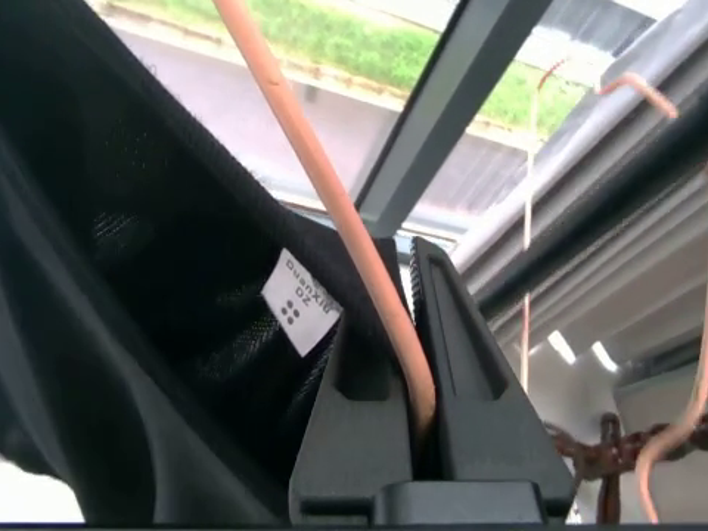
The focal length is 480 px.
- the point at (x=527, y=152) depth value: 1.171 m
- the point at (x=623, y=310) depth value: 1.343 m
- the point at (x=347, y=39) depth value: 0.957 m
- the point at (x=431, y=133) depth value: 1.076 m
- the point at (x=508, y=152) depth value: 1.192 m
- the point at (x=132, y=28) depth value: 0.891 m
